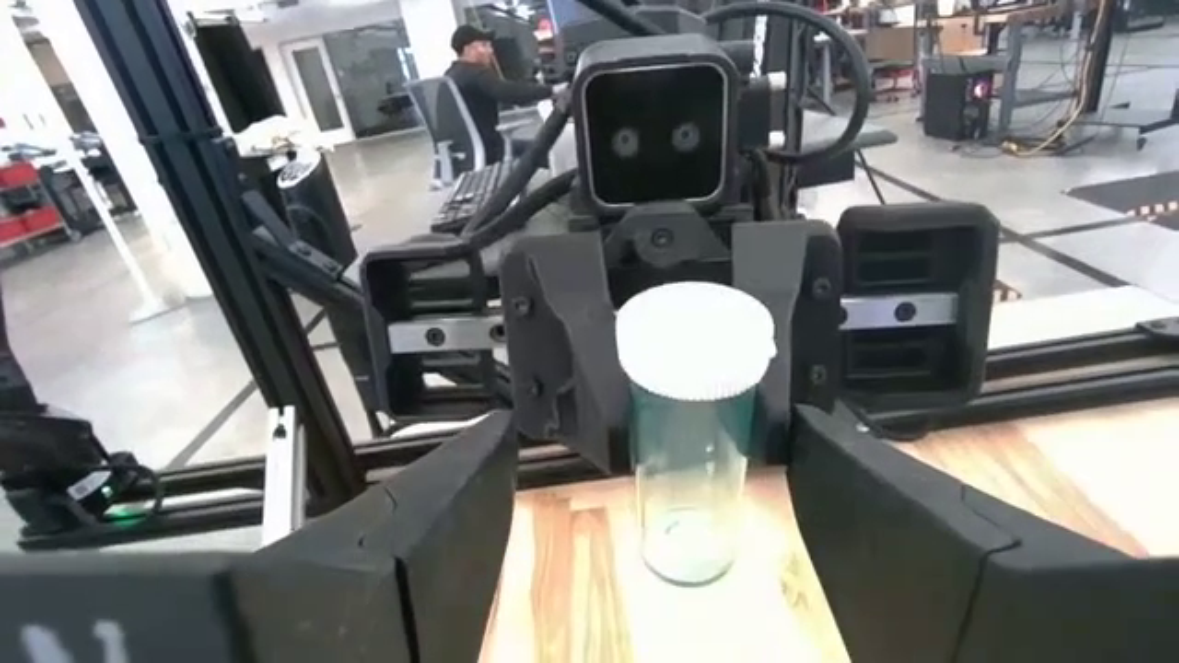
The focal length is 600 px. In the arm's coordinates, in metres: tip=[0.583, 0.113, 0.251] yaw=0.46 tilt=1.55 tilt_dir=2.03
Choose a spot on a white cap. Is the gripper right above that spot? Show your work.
White cap: pixel (693, 328)
Spot straight below the gripper: (655, 436)
Gap right in the image ≈ 0.010 m
Gap up in the image ≈ -0.003 m
Image right, in the arm's axes = (cos(yaw), sin(yaw)) = (cos(0.46), sin(0.46)) = (0.896, 0.444)
Image up, in the arm's axes = (-sin(yaw), cos(yaw)) = (-0.444, 0.896)
Move = gap right * image right + gap up * image up = 0.010 * (0.896, 0.444) + (-0.003) * (-0.444, 0.896) = (0.010, 0.002) m
Target = tip + move = (0.583, 0.113) + (0.010, 0.002) = (0.593, 0.115) m
Length of the move = sqrt(0.010^2 + 0.002^2) = 0.010 m
Lined up (within 0.02 m)? 0.010 < 0.02, so yes
